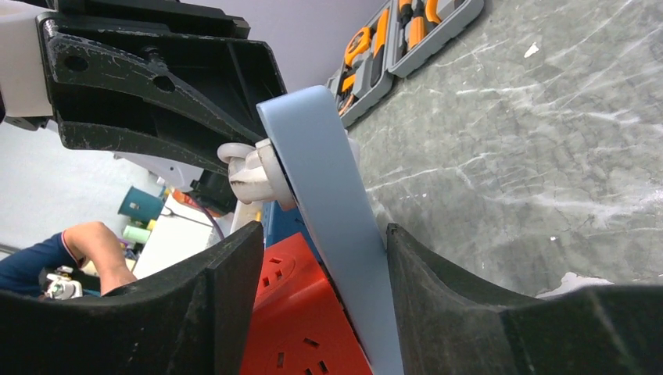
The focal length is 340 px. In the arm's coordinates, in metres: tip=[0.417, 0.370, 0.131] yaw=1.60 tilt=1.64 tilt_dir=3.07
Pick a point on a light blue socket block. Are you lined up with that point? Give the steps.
Light blue socket block: pixel (300, 119)
Where the gripper would land, going straight down: (324, 228)
Gap right in the image: about 0.034 m (measured in the arm's xy plane; from this camera angle, the point appears left of the landing spot)
Gap up in the image: about 0.009 m
Image right, in the arm's axes = (cos(yaw), sin(yaw)) = (cos(1.60), sin(1.60)) = (-0.029, 1.000)
Image up, in the arm's axes = (-sin(yaw), cos(yaw)) = (-1.000, -0.029)
Move = gap right * image right + gap up * image up = 0.034 * (-0.029, 1.000) + 0.009 * (-1.000, -0.029) = (-0.010, 0.034) m
New position = tip + move = (0.417, 0.370) + (-0.010, 0.034) = (0.407, 0.404) m
Length of the move = sqrt((-0.010)^2 + 0.034^2) = 0.035 m
Lined up (within 0.02 m)? 0.035 >= 0.02, so no
